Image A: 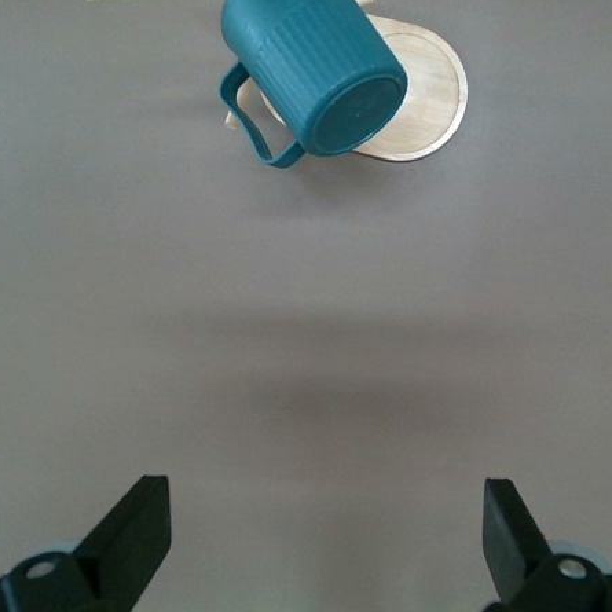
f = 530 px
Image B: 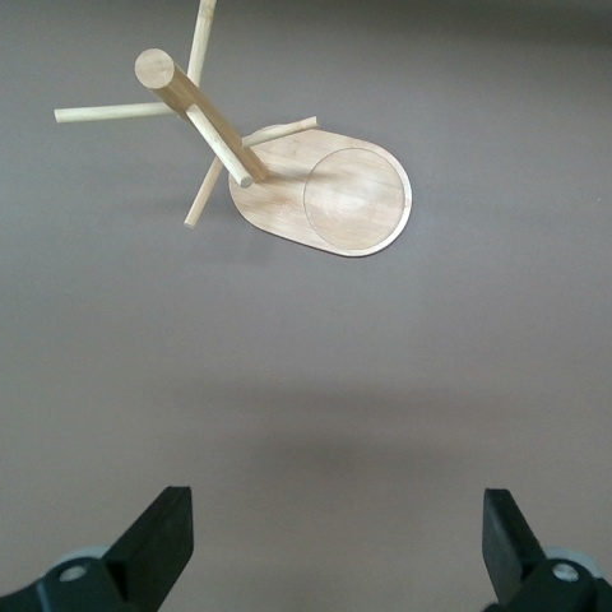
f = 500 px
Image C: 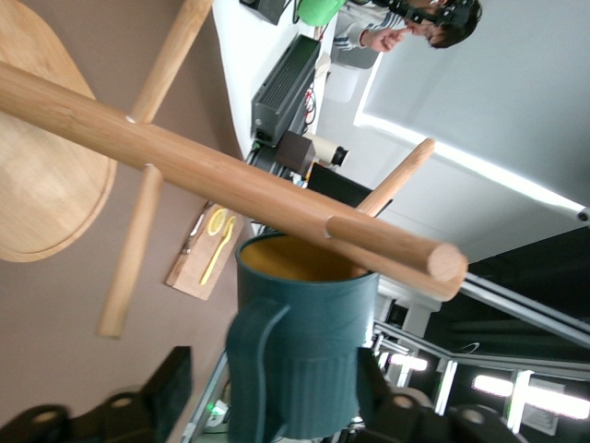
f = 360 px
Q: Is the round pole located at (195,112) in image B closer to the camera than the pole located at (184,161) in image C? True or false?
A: false
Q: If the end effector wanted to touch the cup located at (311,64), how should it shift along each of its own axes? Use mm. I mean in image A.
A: left 18 mm, up 173 mm and forward 144 mm
